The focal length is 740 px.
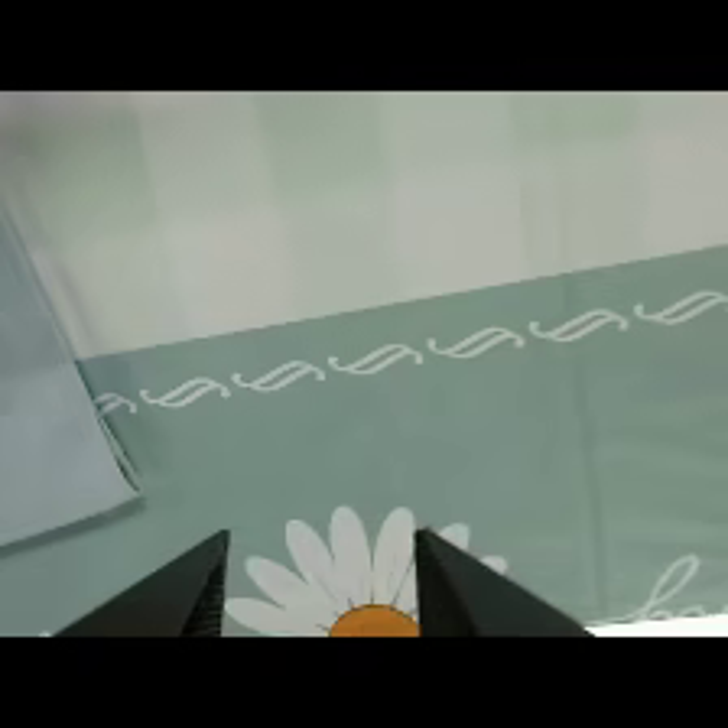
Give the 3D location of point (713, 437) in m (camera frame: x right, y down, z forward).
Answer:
(0.142, 0.011, 0.268)

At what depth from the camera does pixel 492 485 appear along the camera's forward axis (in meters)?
0.275

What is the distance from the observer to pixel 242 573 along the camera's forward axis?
0.290 metres

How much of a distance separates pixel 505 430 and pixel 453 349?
3.6 cm

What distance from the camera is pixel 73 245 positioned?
266 millimetres

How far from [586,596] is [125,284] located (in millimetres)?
208

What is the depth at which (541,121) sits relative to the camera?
24.3 centimetres

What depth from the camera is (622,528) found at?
278 mm

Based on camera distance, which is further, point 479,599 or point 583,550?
point 583,550

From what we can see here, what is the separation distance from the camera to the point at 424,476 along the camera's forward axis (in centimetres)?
27.6

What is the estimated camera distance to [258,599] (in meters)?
0.292

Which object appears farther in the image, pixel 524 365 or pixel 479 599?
pixel 524 365

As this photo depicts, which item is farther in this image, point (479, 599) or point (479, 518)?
point (479, 518)

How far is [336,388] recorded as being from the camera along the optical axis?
270 mm

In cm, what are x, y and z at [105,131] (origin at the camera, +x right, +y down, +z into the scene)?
(-7.2, -9.4, 25.6)

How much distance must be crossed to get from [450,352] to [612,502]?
0.083 meters

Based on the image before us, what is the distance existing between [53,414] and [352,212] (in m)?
0.134

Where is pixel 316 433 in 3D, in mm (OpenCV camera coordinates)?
(0, 10, 274)

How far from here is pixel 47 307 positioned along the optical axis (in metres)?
0.272

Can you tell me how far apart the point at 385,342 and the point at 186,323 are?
0.071 m

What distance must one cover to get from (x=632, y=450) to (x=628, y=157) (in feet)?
0.333
